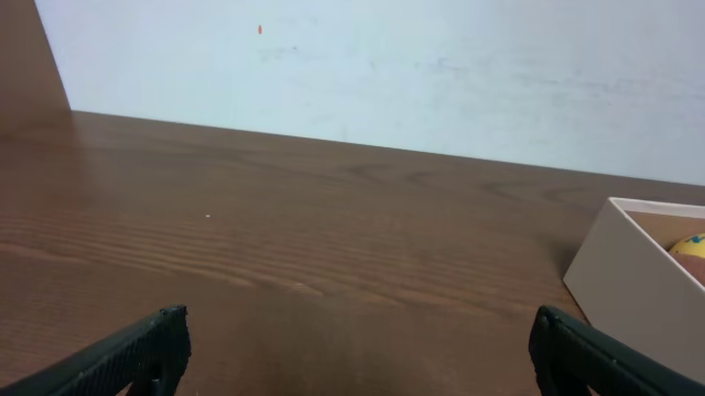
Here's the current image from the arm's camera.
claw tip to the box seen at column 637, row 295 distance (cm): 28
